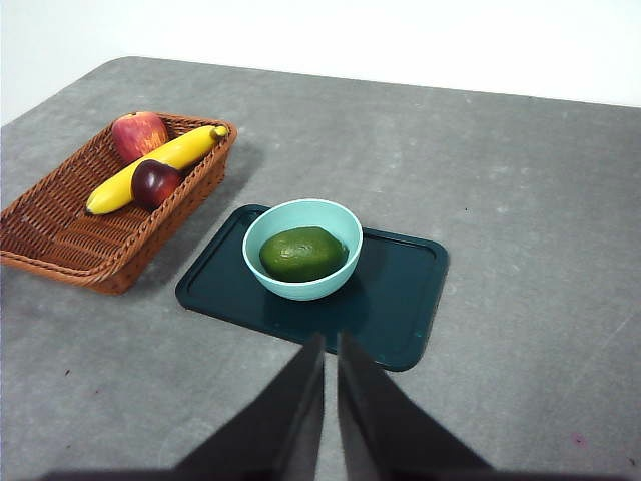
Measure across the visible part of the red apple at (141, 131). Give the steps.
Actual span ≈ 6.8 cm
Opposite edges: (116, 145), (162, 121)
Apparent span = sqrt((162 - 116)^2 + (145 - 121)^2) = 52 px
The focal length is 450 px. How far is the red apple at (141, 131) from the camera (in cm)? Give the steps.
Distance = focal length * actual span / apparent span = 450 * 6.8 / 52 = 58.8 cm
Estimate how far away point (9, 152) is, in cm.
73.8
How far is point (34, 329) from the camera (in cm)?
47.8
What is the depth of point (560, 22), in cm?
62.9
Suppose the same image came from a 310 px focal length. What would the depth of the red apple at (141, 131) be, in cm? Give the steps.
Distance = focal length * actual span / apparent span = 310 * 6.8 / 52 = 40.5 cm
